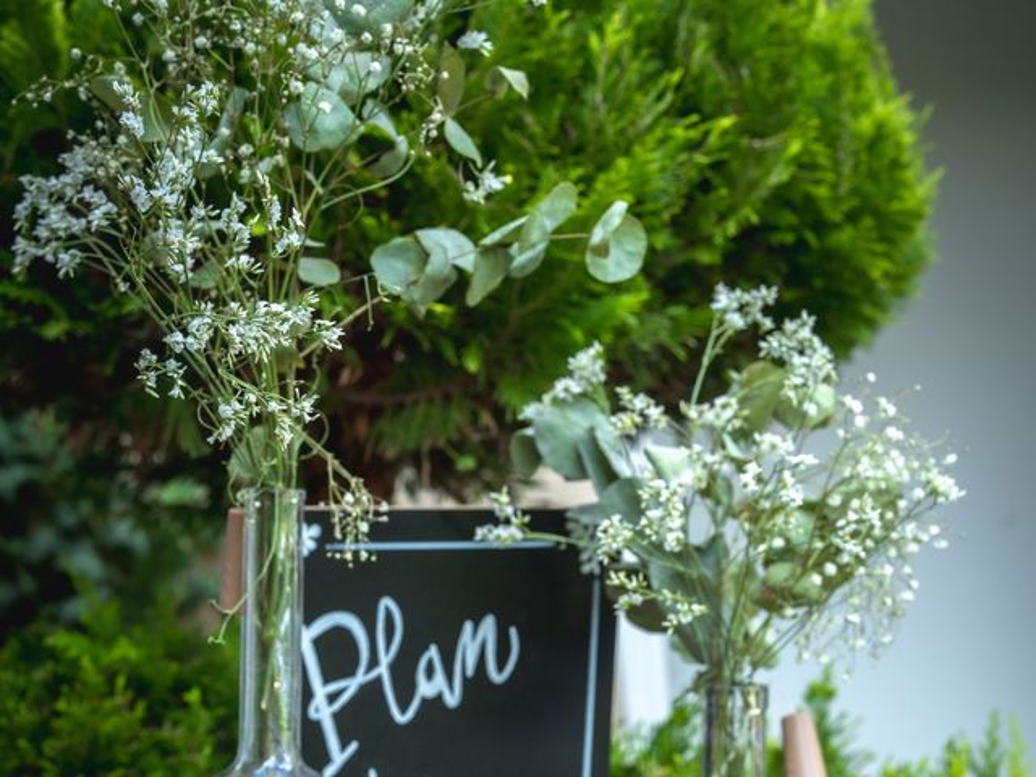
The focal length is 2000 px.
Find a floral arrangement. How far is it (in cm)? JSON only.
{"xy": [745, 499], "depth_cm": 104.7}
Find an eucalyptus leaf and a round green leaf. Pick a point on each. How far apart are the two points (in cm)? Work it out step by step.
Eucalyptus leaf: pixel (565, 434), depth ≈ 103.2 cm
Round green leaf: pixel (615, 246), depth ≈ 96.8 cm
Gap across the image ≈ 9.5 cm
Depth gap = 103.2 − 96.8 = 6.4 cm
Straight-line distance = √(gap across the image² + depth gap²) = √(9.5² + 6.4²) = 11.5 cm
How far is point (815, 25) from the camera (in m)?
1.217
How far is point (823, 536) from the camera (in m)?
1.016
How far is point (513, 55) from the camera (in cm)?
102.5
